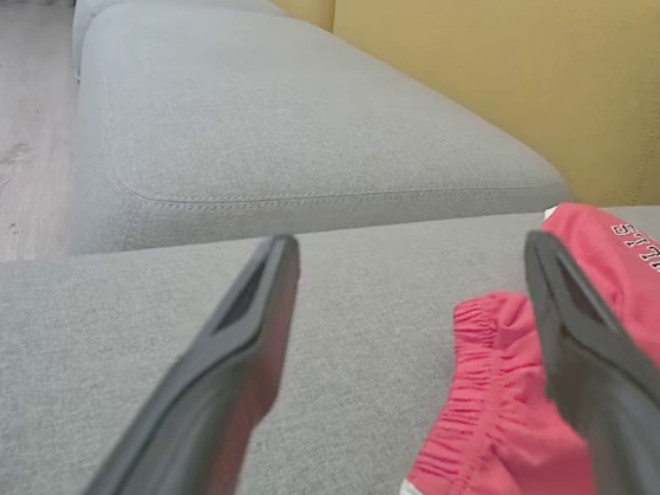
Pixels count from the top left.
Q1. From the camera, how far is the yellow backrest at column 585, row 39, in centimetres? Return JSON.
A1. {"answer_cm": 71.8}

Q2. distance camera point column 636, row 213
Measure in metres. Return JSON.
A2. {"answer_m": 0.539}

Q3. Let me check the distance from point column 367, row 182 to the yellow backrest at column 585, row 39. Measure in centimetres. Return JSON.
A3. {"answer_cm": 38.9}

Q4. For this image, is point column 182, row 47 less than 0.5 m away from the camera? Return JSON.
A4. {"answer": false}

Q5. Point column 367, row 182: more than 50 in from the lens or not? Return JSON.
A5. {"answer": false}

